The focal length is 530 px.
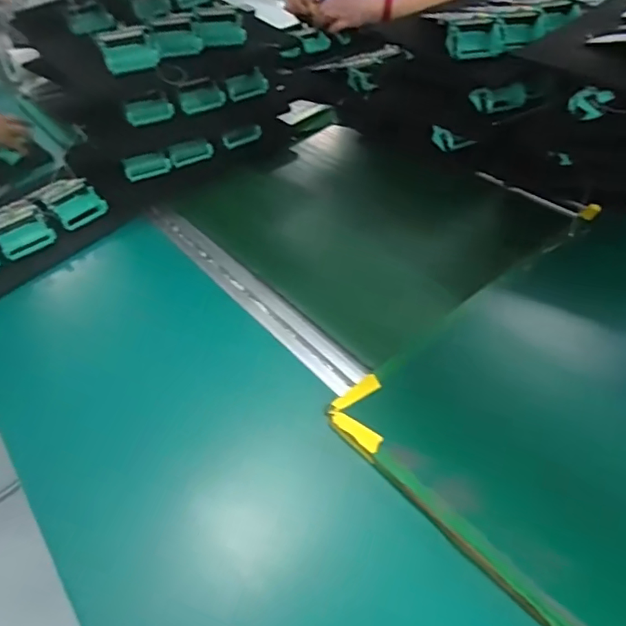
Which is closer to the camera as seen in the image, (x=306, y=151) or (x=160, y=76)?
(x=160, y=76)

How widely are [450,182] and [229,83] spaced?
1.325 ft

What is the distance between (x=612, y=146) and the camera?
2.343ft

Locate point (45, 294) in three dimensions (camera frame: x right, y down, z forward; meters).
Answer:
(-0.387, -0.027, 0.764)

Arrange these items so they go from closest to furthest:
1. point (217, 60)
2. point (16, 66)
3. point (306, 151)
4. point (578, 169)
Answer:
1. point (578, 169)
2. point (217, 60)
3. point (306, 151)
4. point (16, 66)

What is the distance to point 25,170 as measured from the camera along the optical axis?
1051 millimetres

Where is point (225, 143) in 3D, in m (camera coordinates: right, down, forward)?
(-0.150, -0.293, 0.912)

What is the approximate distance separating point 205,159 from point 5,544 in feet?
3.670

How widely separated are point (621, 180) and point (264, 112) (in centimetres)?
57.9

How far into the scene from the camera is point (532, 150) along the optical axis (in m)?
0.787

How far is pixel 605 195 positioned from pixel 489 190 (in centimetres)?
16.2

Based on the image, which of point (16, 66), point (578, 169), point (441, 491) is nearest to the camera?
point (441, 491)

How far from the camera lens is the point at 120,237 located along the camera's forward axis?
2.701 feet

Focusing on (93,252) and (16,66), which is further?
(16,66)

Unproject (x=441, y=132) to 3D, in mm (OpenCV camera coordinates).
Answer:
(216, -304, 888)

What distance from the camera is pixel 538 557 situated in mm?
625

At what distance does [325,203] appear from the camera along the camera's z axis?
987mm

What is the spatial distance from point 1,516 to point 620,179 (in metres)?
1.545

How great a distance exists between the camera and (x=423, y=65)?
2.953ft

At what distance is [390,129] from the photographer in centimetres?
96.7

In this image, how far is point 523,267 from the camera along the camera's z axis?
0.667m

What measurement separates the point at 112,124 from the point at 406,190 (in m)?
0.504

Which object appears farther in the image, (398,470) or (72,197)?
(72,197)
